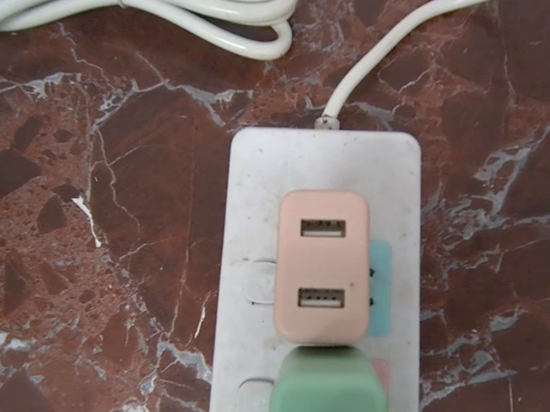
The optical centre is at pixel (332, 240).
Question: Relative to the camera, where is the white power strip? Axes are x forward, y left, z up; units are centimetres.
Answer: (15.4, -3.3, 3.1)

